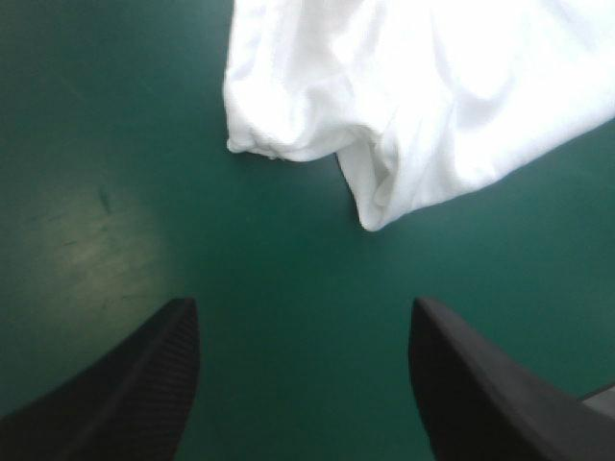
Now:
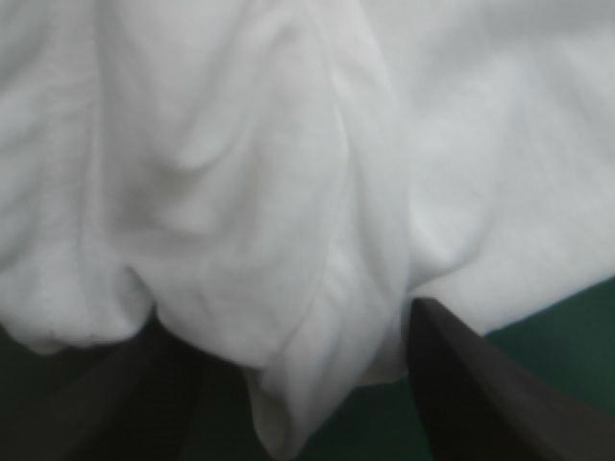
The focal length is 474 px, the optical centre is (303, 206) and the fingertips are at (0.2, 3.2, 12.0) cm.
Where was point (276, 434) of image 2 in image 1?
[374, 217]
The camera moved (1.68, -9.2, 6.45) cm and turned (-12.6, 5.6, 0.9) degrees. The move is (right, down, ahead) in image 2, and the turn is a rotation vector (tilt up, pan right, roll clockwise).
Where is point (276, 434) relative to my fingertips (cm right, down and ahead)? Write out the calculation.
Match in image 1: (374, 217)
Lens distortion: small
Corrected for the turn = (374, 217) rotated by (12.6, -5.6, -0.9) degrees = (327, 111)
Disparity in y = 111 - 434 = -323 px
Pixels from centre = 111 - 206 = -95 px
Depth = (focal length · move down - pixels from centre · move ahead) / disparity = (474 · (-9.2) - (-95) · 6.45) / (-323) = (-4360.8 - (-612.75)) / (-323) = -3748.05 / (-323) = 11.6 cm
Right of the camera = (x - centre x) · depth / focal length = (276 - 303) · 11.6 / 474 = -0.7 cm
Down from the camera = (y - centre y) · depth / focal length = (434 - 206) · 11.6 / 474 = 5.6 cm
From the fingertips = (right, down, depth) - fingertips = (-0.7, 5.6, 11.6) - (0.2, 3.2, 12.0) = (-0.9, 2.4, -0.4) cm
Is that point where the fingertips would close? no
